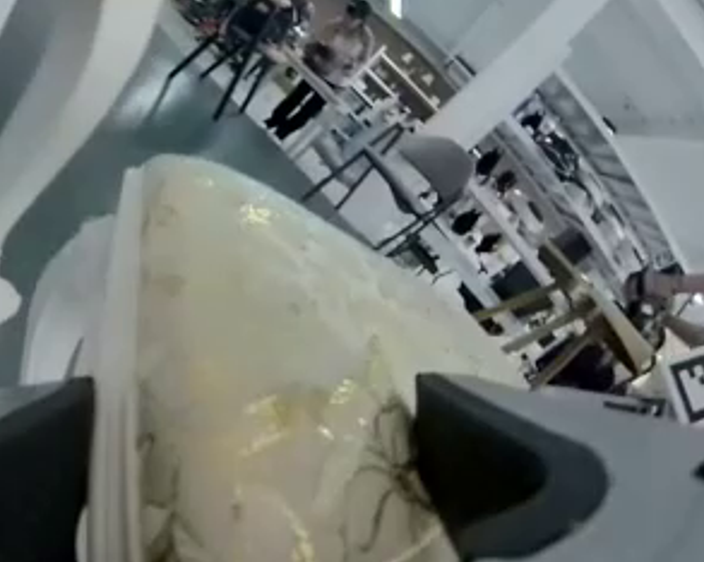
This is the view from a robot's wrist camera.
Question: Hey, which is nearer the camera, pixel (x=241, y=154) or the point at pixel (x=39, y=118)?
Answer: That's the point at pixel (x=39, y=118).

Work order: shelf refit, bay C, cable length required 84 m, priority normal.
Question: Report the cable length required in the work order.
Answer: 84 m

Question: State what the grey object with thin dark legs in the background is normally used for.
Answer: Sitting on

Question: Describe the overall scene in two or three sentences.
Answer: A large pale, glossy object with dark strand-like marks fills the middle of the view, between two dark gripper fingers. Behind it is a tilted view of an indoor room with a greenish floor, chairs and shelves holding various items. A person in dark trousers stands near the top of the view.

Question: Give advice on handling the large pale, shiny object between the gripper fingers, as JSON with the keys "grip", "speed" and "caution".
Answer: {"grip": "gentle but secure", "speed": "slow", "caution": "the glossy surface may be slippery, so avoid squeezing hard or tilting it suddenly"}

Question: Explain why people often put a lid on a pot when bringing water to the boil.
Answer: A lid traps heat and steam, so the water boils sooner and uses less energy.

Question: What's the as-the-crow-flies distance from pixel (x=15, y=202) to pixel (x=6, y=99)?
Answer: It comes to 28.5 in.

